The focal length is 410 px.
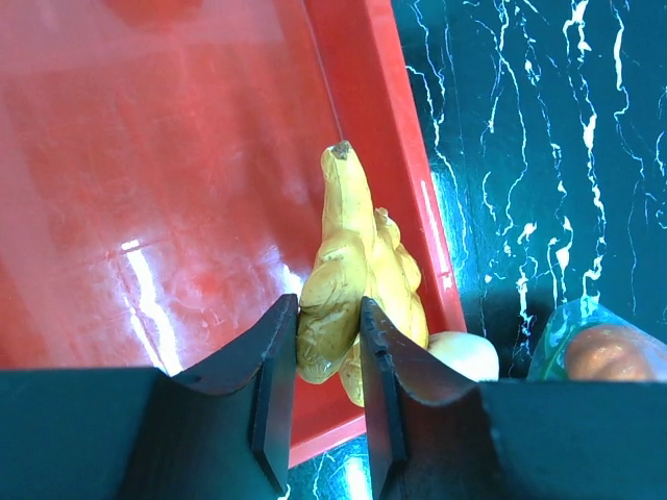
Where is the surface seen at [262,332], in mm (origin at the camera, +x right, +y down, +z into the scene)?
(-18, 20, 100)

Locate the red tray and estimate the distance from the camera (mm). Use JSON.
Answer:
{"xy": [156, 208], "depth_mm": 256}

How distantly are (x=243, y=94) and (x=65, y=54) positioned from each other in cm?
10.0

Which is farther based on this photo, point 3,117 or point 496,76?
point 496,76

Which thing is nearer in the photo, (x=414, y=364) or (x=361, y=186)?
(x=414, y=364)

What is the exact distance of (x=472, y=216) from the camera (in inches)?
12.85

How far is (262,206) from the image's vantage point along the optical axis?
0.274 metres

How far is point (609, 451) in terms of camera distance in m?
0.030

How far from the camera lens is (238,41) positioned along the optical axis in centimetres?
25.3

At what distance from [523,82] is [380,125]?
165 millimetres

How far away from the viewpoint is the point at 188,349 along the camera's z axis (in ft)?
0.908

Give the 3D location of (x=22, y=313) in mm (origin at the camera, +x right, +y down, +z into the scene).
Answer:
(-190, 36, 244)

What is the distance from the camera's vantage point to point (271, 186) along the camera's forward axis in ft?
0.898

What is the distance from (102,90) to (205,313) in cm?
15.0

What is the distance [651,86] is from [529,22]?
0.462ft

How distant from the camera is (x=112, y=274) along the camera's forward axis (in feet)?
0.836

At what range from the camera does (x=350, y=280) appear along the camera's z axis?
13.7 centimetres

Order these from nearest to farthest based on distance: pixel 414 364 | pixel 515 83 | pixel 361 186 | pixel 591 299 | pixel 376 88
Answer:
pixel 414 364 → pixel 361 186 → pixel 376 88 → pixel 515 83 → pixel 591 299
